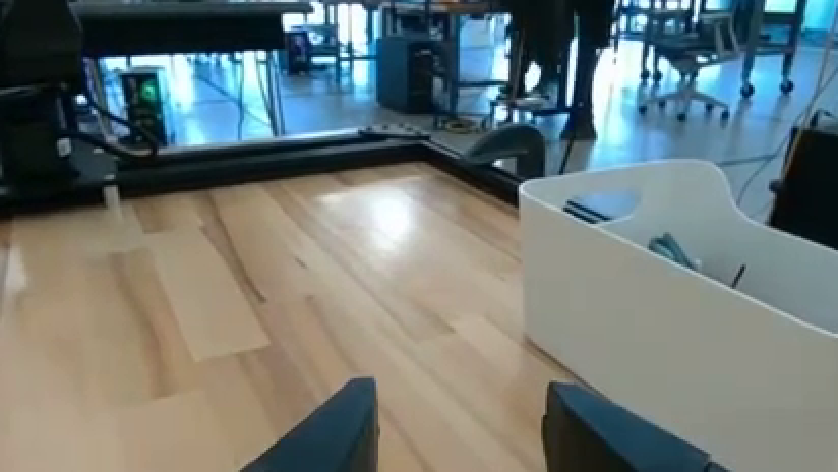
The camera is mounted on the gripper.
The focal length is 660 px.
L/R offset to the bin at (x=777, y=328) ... Right 11cm
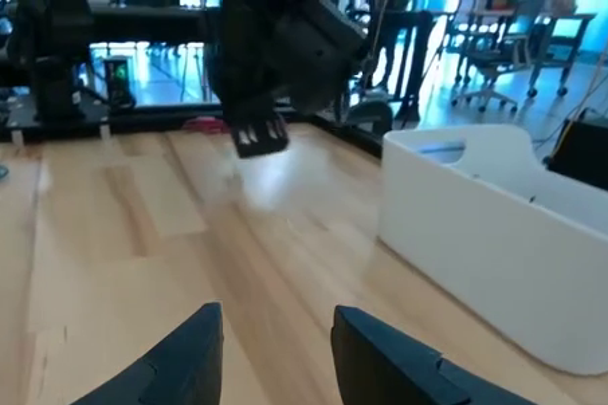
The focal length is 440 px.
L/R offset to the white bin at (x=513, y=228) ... Right 14cm
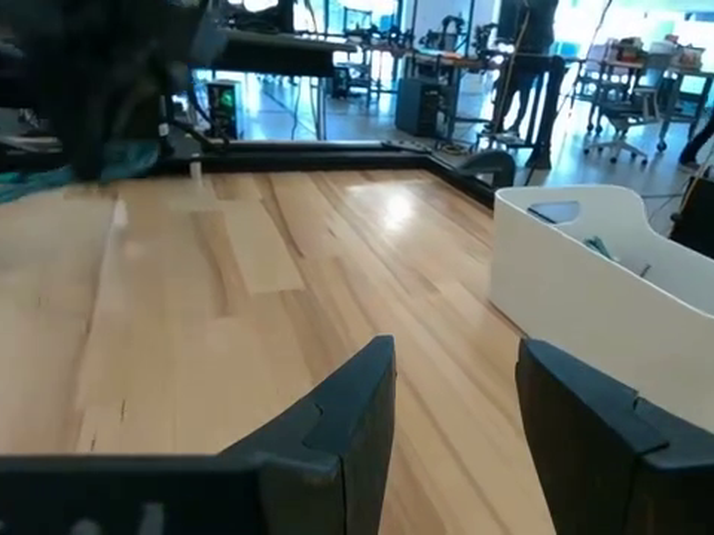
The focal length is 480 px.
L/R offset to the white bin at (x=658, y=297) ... Right 11cm
